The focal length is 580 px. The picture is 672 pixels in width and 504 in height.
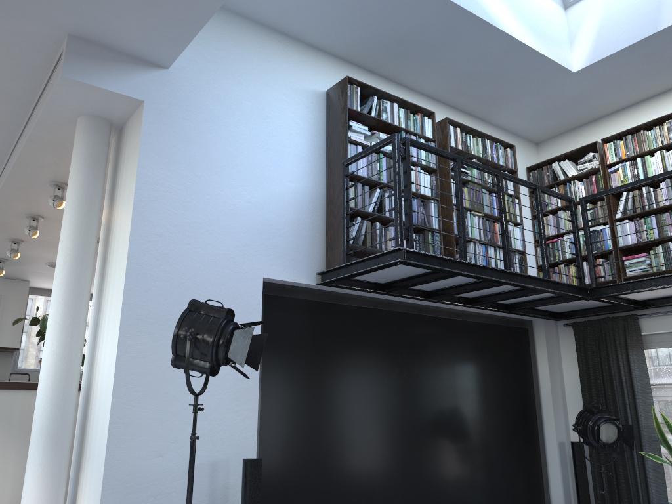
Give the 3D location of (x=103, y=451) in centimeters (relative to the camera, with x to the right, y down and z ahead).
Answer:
(-133, 128, 334)

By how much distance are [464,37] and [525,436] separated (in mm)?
3806

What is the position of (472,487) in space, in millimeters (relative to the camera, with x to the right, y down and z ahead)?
(1193, 2266, 5096)

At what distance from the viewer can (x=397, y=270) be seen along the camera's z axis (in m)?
4.33

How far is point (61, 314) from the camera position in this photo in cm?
373

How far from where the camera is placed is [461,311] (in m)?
5.56

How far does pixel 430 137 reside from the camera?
17.5 ft

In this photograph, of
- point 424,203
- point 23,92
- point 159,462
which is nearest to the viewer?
point 159,462

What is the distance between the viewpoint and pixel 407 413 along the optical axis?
15.9ft

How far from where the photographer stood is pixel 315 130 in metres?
4.84

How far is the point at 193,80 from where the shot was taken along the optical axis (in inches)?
167

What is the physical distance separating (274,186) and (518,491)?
3.66 metres

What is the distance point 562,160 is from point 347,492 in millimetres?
4189

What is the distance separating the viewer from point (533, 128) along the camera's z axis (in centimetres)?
652

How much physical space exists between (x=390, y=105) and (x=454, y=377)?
2.51 m

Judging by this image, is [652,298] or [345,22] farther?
[652,298]

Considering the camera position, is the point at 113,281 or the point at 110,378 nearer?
the point at 110,378

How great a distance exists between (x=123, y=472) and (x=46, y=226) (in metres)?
4.19

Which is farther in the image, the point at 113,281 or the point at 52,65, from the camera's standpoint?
the point at 52,65

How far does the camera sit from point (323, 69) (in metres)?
5.07

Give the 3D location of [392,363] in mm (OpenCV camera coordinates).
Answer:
(477, 1132, 4891)

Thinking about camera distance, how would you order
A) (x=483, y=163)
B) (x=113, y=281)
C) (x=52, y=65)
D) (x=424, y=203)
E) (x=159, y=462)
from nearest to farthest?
(x=159, y=462) < (x=113, y=281) < (x=52, y=65) < (x=424, y=203) < (x=483, y=163)

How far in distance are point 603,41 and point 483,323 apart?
2.84m
